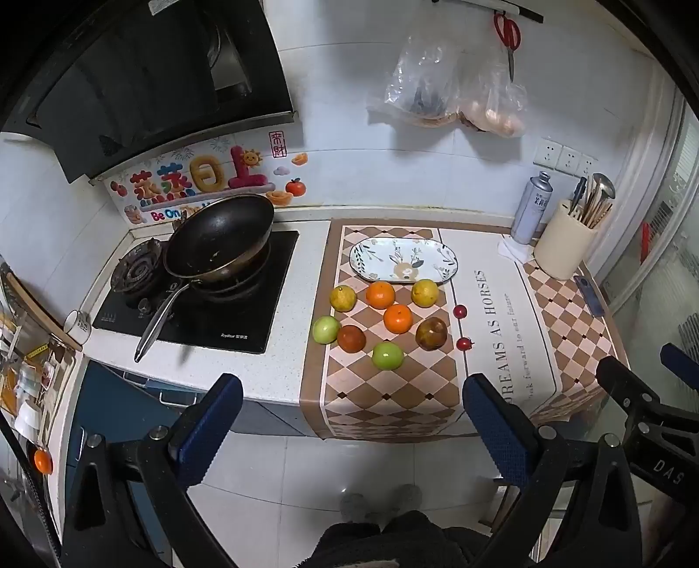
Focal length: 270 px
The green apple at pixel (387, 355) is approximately 6 centimetres in width.
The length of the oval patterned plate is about 28 centimetres.
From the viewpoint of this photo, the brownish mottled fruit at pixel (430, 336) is 49 centimetres away.
